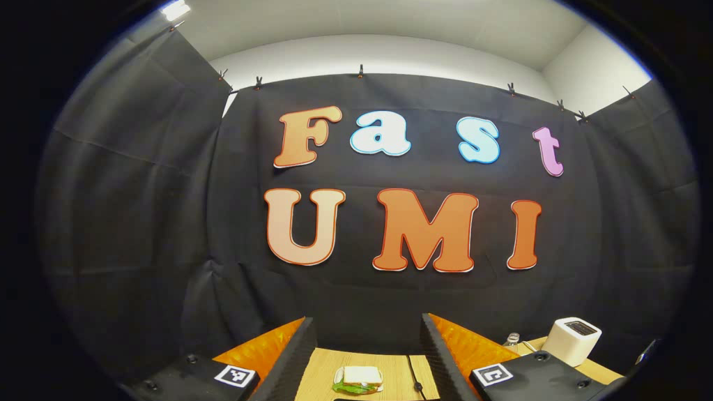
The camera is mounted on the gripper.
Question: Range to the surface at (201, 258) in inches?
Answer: 26.8 inches.

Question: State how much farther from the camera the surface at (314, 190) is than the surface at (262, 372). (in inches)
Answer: 29.2 inches.

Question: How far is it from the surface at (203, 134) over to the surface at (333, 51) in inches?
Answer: 38.5 inches.

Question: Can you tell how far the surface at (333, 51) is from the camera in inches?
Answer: 45.1 inches.

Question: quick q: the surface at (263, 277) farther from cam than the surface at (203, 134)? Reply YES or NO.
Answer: NO.

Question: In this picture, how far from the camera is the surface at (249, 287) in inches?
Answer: 29.8 inches.

